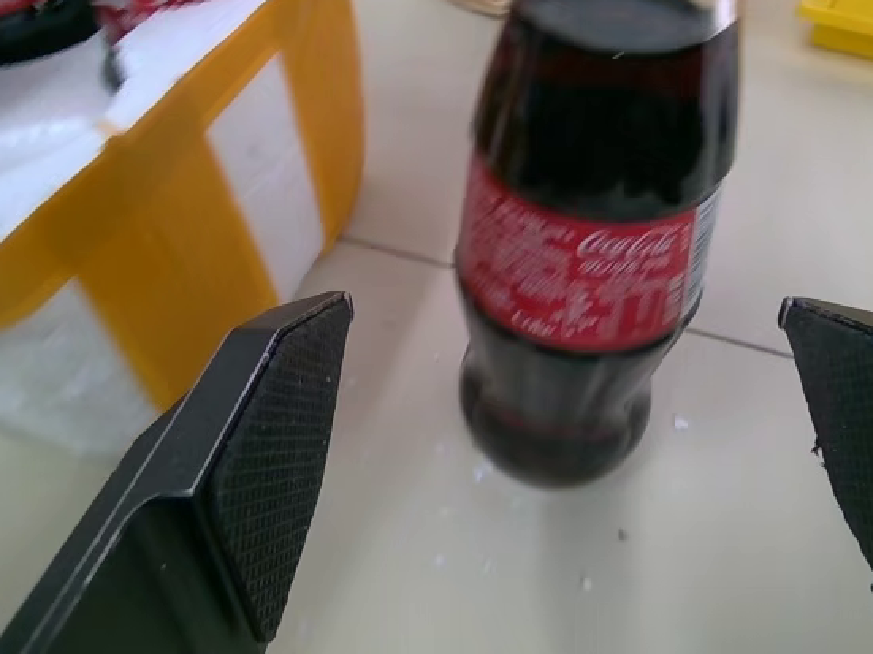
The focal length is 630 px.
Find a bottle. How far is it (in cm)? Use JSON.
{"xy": [590, 211], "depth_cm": 11.1}
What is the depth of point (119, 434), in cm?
16.1
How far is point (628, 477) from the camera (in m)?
0.195
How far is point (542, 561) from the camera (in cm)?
17.8
